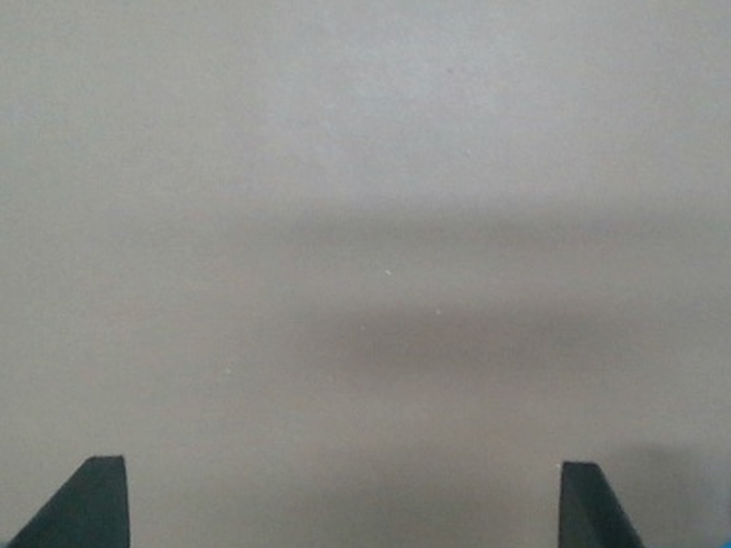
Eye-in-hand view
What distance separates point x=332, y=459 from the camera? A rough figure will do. about 59 cm
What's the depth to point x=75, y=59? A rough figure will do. about 55 cm
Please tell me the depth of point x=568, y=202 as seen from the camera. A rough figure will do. about 54 cm
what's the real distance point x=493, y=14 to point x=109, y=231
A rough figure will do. about 33 cm
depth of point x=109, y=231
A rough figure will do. about 58 cm
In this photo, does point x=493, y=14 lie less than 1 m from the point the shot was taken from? yes
